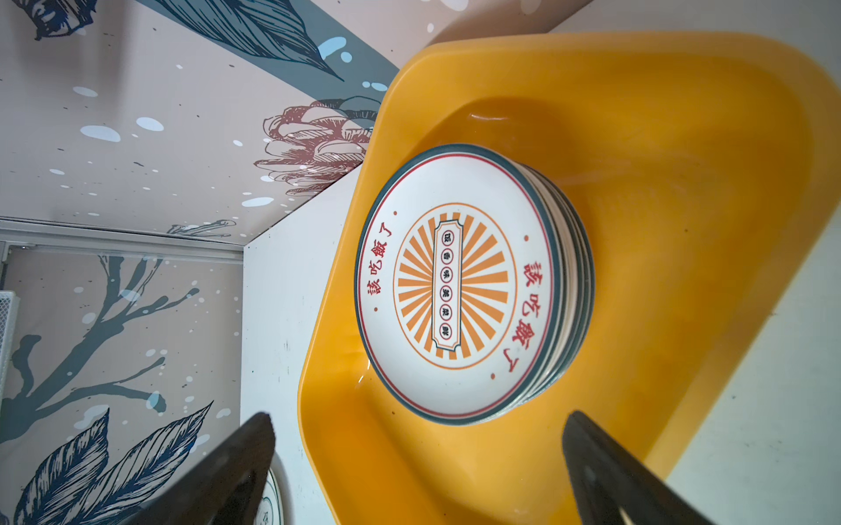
Q1. Does the end effector need a leftward or rightward shift to align with the shallow yellow plastic bin @ 683,227? Reply in plain English.
A1. The answer is right.

Q2. What's the tool-frame vertical offset between the gripper's line and the shallow yellow plastic bin @ 683,227 (metres)? Reply in plain English.
A2. That's 0.028 m up, gripper frame.

Q3. what's the forward distance to the shallow yellow plastic bin @ 683,227 from the fingertips along the approach axis
I need it in metres. Reply in plain English.
A3. Around 0.091 m to go.

